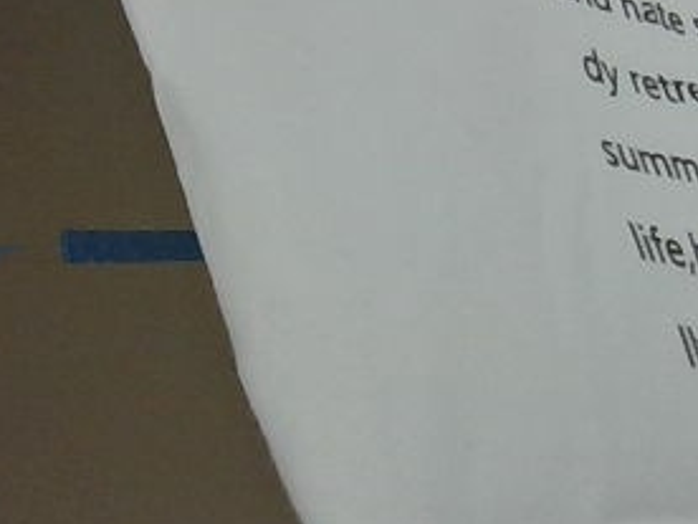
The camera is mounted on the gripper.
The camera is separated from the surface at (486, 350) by 220 mm.
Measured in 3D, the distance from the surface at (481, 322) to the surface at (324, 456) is 41 mm.
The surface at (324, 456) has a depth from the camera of 201 mm.
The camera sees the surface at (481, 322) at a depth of 222 mm.
